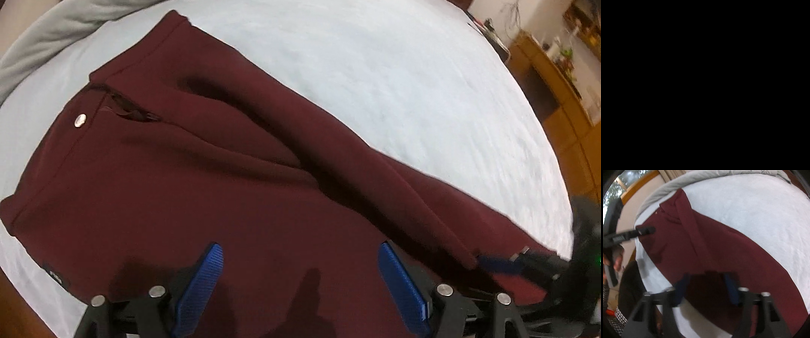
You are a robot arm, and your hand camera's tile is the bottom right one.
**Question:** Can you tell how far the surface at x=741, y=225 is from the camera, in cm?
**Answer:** 17.9 cm

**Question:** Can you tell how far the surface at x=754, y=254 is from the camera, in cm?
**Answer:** 13.0 cm

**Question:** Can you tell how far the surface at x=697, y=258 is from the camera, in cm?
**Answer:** 17.5 cm

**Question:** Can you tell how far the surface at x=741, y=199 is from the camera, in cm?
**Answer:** 22.2 cm

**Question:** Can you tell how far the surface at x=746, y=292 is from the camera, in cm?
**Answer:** 7.3 cm

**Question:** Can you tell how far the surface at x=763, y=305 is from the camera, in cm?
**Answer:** 4.8 cm

